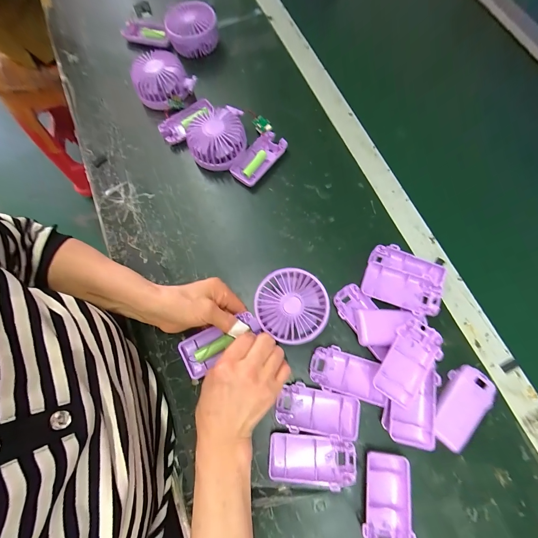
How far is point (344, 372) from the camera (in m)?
0.317
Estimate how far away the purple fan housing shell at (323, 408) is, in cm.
31.4
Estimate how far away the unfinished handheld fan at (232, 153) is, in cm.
40.3
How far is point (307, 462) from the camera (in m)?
0.292
